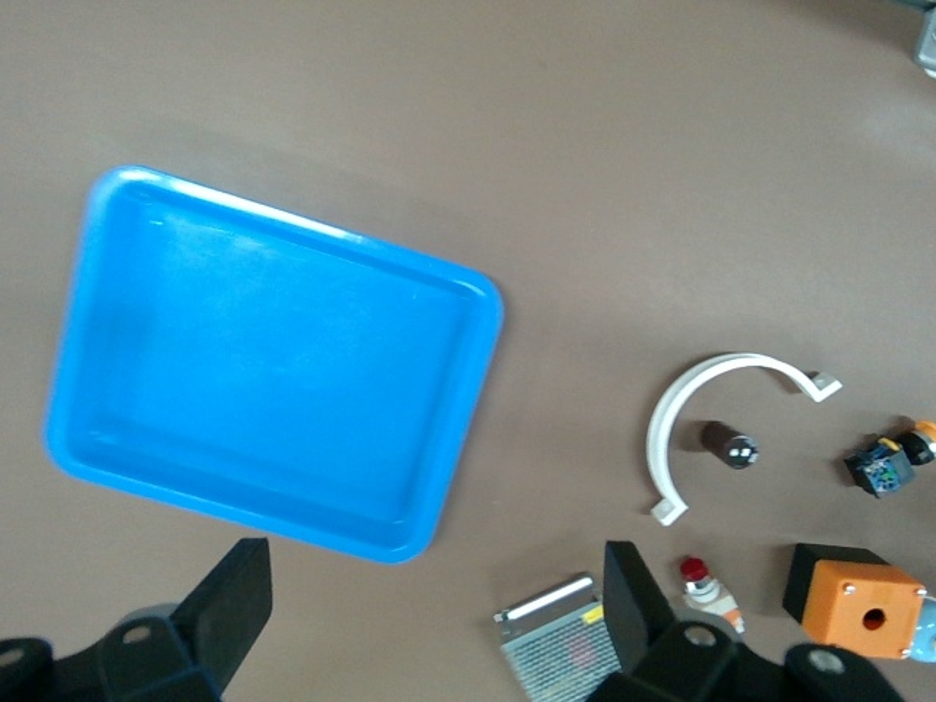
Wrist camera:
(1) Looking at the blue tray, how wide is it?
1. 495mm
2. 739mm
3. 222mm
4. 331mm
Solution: 4.
